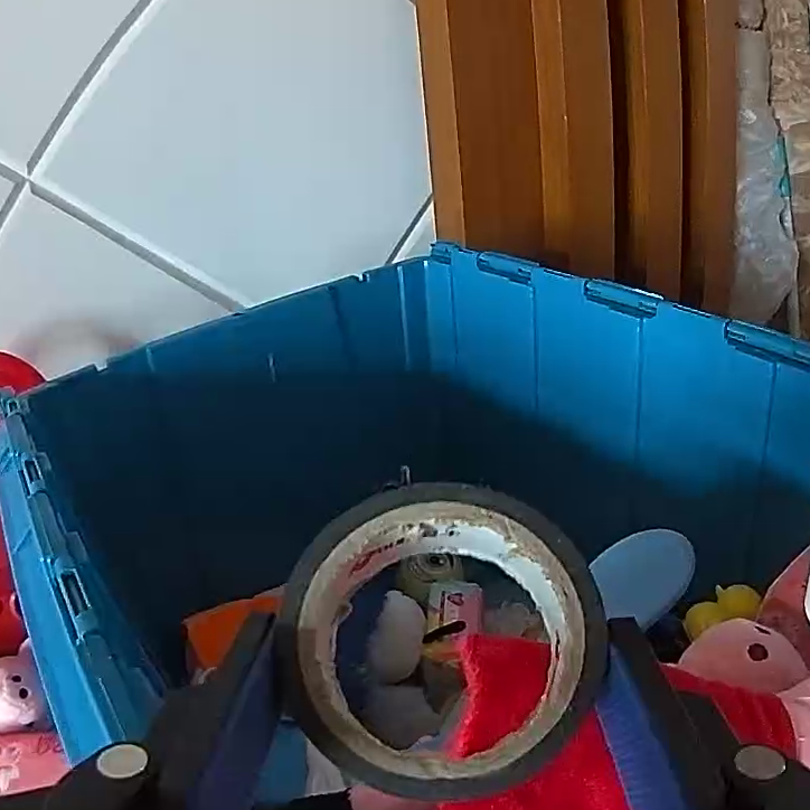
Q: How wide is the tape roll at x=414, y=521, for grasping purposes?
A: 5.5 centimetres
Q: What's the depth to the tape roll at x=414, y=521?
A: 11.9 centimetres
